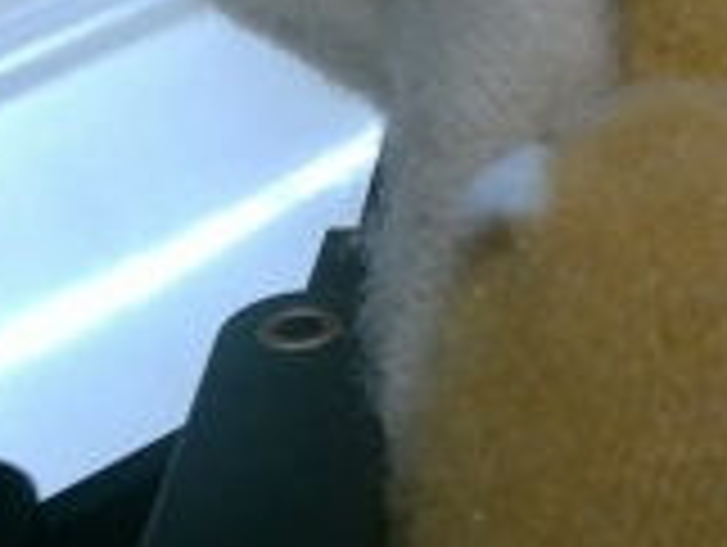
Q: What is the distance between the camera and the point at (74, 273)?
A: Roughly 0.278 m
Q: What distance separates the point at (327, 336) from the camera?
A: Roughly 0.085 m
Q: Work out how far the point at (304, 183) is from the camera's viewpoint.
A: Roughly 0.278 m
Q: the camera and the point at (467, 495) less than 0.13 m apart?
A: Yep
Q: Could you estimate how far the point at (101, 282) is from the camera?
A: Roughly 0.277 m
Q: Quick one: depth of the point at (164, 65)?
A: Roughly 0.293 m
Q: How far from the point at (467, 495) is the point at (304, 183)?
A: Roughly 0.220 m
